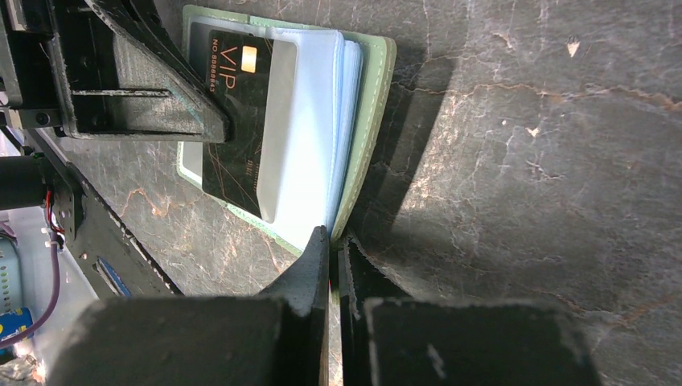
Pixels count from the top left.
Is the dark credit card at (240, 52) at a distance of less than 46 mm from the tips of the gripper fingers? True or false?
false
